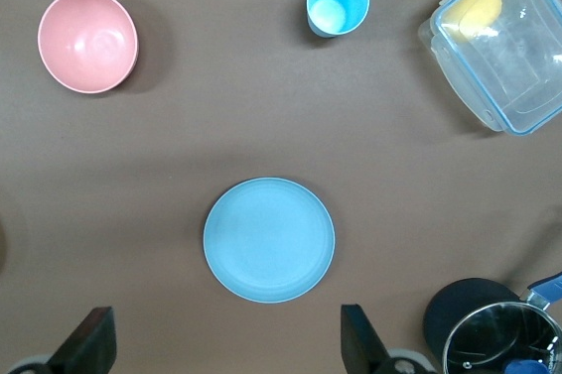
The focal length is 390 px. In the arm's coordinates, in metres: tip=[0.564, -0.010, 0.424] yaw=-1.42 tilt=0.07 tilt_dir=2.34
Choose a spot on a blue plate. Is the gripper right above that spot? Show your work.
Blue plate: pixel (268, 231)
Going straight down, the gripper lands at: (260, 166)
Gap right in the picture ≈ 0.012 m
Gap up in the picture ≈ -0.103 m
Picture right, in the arm's axes = (cos(yaw), sin(yaw)) = (cos(-1.42), sin(-1.42)) = (0.150, -0.989)
Picture up, in the arm's axes = (-sin(yaw), cos(yaw)) = (0.989, 0.150)
Move = gap right × picture right + gap up × picture up = 0.012 × (0.150, -0.989) + (-0.103) × (0.989, 0.150) = (-0.100, -0.027) m
Goal = tip + move = (0.564, -0.010) + (-0.100, -0.027) = (0.464, -0.037) m
Length of the move = √((-0.100)² + (-0.027)²) = 0.104 m
Lined up (within 0.02 m)? 0.104 ≥ 0.02, so no
